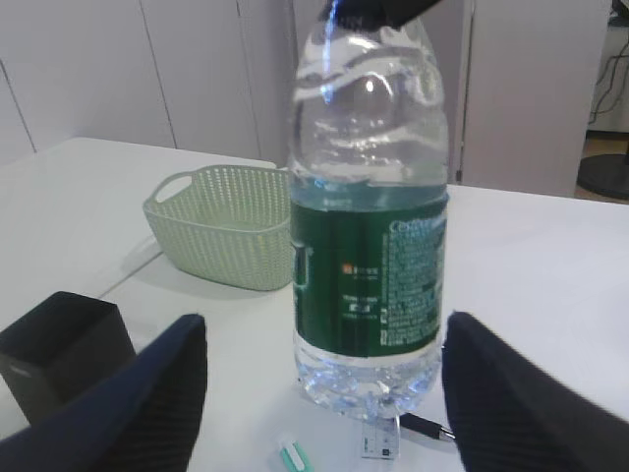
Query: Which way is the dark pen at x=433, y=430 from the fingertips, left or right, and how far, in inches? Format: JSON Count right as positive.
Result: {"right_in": 3.5}
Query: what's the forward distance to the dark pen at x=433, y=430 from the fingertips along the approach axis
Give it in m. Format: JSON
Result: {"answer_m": 0.196}
